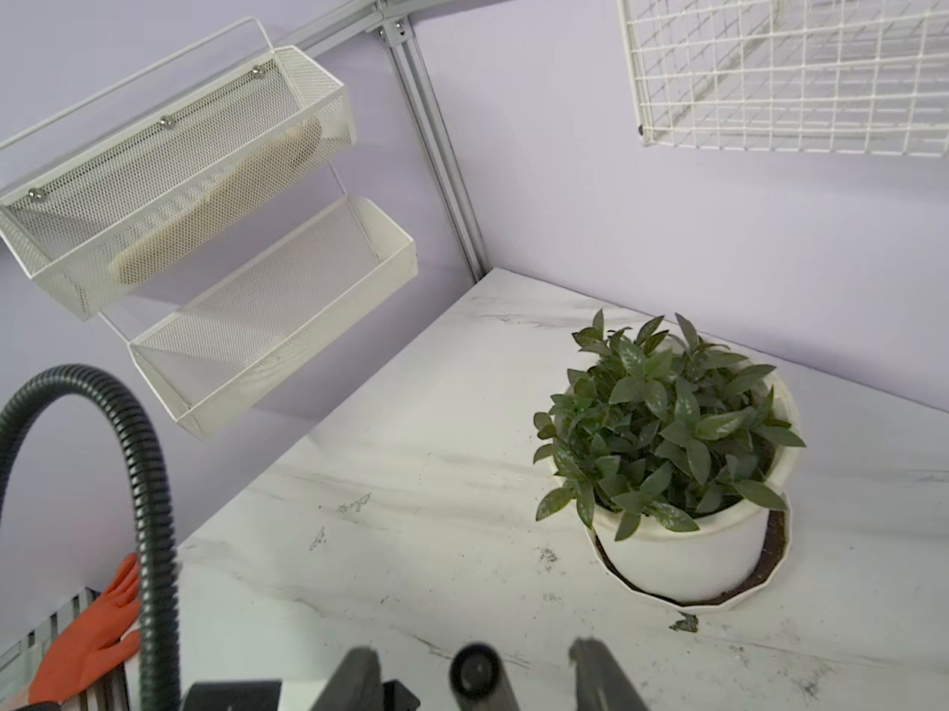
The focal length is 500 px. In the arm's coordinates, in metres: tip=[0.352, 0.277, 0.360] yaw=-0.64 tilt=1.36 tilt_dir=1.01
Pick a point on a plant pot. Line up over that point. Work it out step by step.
Plant pot: pixel (685, 568)
Spot straight below the gripper: (495, 708)
Offset right in the image ≈ 0.075 m
Offset up in the image ≈ 0.151 m
Image right, in the arm's axes = (cos(yaw), sin(yaw)) = (cos(-0.64), sin(-0.64)) = (0.802, -0.597)
Image up, in the arm's axes = (-sin(yaw), cos(yaw)) = (0.597, 0.802)
Move = offset right × image right + offset up × image up = 0.075 × (0.802, -0.597) + 0.151 × (0.597, 0.802) = (0.150, 0.076) m
New position = tip + move = (0.352, 0.277) + (0.150, 0.076) = (0.502, 0.353) m
Length of the move = √(0.150² + 0.076²) = 0.168 m
Lined up to begin with (within 0.02 m)? 0.168 ≥ 0.02, so no
